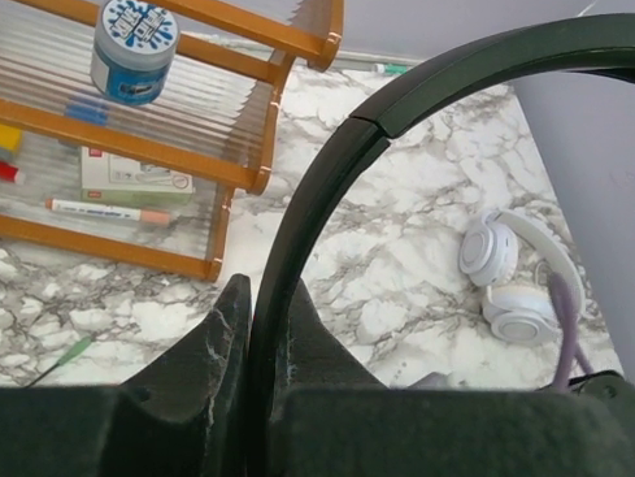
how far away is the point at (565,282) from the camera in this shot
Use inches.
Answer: The point at (565,282) appears at a camera distance of 32.1 inches.
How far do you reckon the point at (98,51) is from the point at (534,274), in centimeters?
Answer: The point at (98,51) and the point at (534,274) are 66.2 centimeters apart.
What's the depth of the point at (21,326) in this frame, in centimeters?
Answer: Relative to the camera, the point at (21,326) sits at a depth of 52.0 centimeters.
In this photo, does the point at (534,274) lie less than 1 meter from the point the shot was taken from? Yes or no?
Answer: Yes
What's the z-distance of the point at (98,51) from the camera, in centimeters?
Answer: The camera is separated from the point at (98,51) by 43.4 centimeters.
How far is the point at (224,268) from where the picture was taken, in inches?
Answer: The distance between the lens and the point at (224,268) is 24.8 inches.
